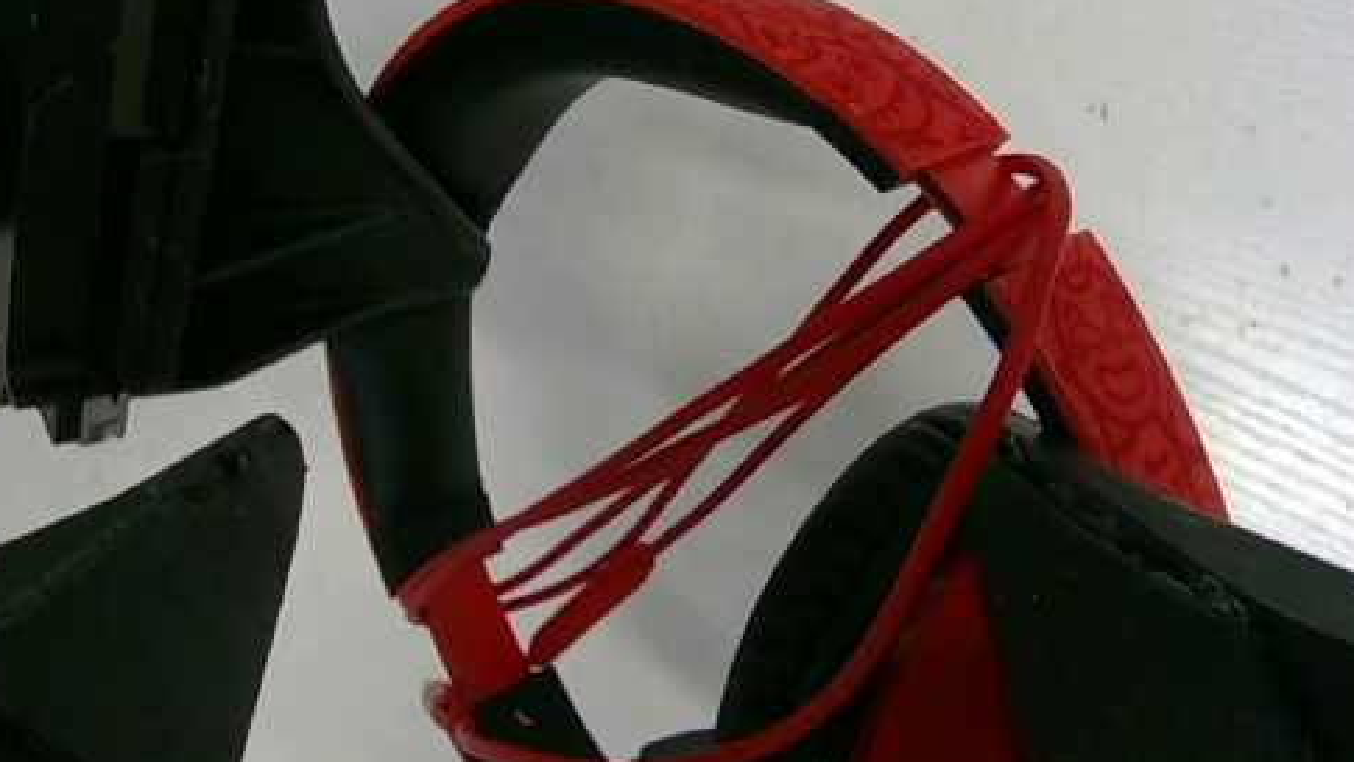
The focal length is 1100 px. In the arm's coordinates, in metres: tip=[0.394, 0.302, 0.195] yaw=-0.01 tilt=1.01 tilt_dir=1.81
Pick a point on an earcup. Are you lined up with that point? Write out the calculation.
Earcup: at (833, 579)
Spot straight below the gripper: (880, 422)
Offset right in the picture ≈ 0.024 m, after correcting for the viewing angle (in raw pixels, the point is left of the landing spot)
Offset up in the picture ≈ -0.019 m
Picture right, in the arm's axes = (cos(yaw), sin(yaw)) = (cos(-0.01), sin(-0.01)) = (1.000, -0.010)
Picture up, in the arm's axes = (-sin(yaw), cos(yaw)) = (0.010, 1.000)
Move = offset right × picture right + offset up × picture up = 0.024 × (1.000, -0.010) + (-0.019) × (0.010, 1.000) = (0.024, -0.019) m
Goal = tip + move = (0.394, 0.302) + (0.024, -0.019) = (0.418, 0.283) m
Length of the move = √(0.024² + (-0.019)²) = 0.031 m
Lined up (within 0.02 m)? 0.031 ≥ 0.02, so no
